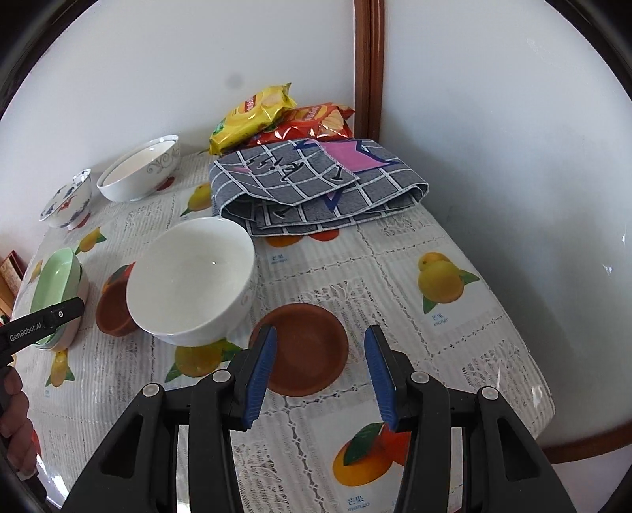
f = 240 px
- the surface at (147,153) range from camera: 0.405 m
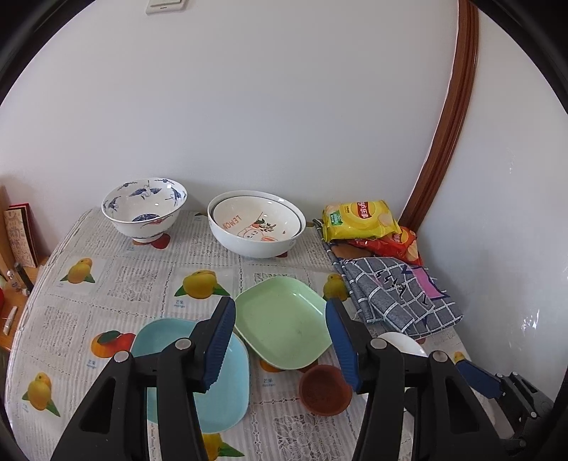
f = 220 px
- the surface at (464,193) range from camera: 0.466 m
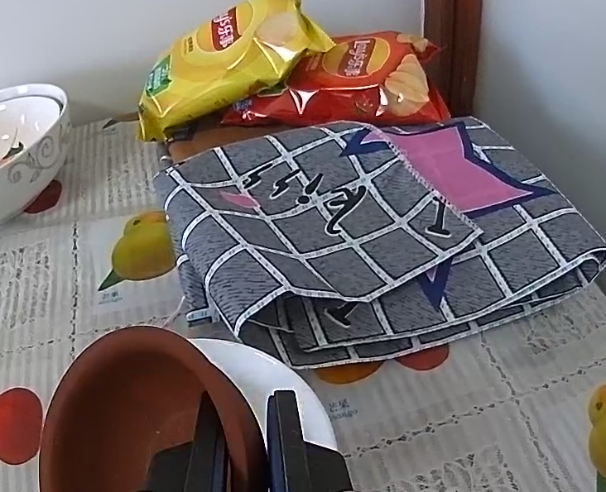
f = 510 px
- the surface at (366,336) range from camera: 0.277 m
